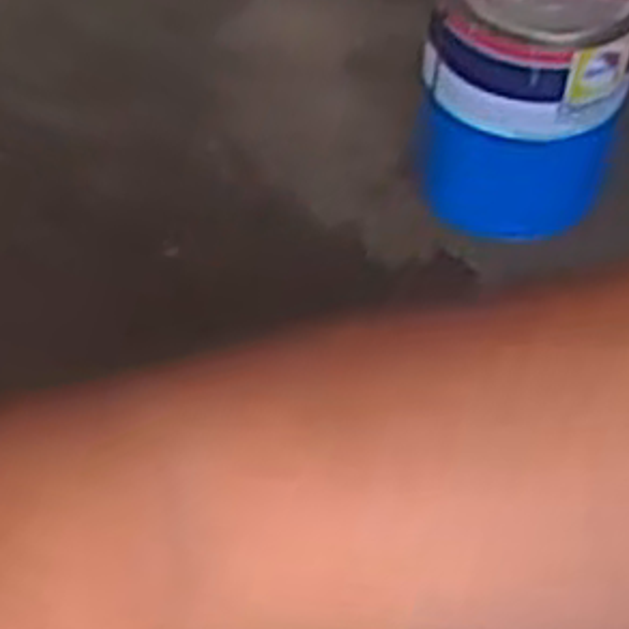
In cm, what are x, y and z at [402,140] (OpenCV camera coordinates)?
(7.1, -14.1, 124.4)

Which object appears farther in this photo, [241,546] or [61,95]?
[61,95]

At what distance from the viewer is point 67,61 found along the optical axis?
132.0 centimetres

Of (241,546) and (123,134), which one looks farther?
(123,134)

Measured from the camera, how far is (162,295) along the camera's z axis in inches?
48.68

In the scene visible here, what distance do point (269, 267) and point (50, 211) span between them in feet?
0.63

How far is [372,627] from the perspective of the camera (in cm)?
34.3

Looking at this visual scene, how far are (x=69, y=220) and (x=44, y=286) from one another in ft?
0.20

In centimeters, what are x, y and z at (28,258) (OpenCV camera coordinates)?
(-23.7, -4.6, 123.7)

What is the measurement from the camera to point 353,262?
1229 millimetres

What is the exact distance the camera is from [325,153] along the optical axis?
4.069 feet

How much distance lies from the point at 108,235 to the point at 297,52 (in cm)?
21.7

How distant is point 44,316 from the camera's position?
49.20 inches

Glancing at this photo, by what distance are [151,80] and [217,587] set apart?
3.130ft

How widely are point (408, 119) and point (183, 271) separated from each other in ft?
0.73

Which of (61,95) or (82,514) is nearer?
(82,514)

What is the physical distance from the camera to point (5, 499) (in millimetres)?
314

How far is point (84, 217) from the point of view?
4.115ft

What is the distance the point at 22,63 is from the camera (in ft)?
4.35

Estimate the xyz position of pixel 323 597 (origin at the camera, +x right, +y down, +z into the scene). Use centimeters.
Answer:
(0.2, 6.5, 33.8)

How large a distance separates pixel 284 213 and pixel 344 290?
82 mm
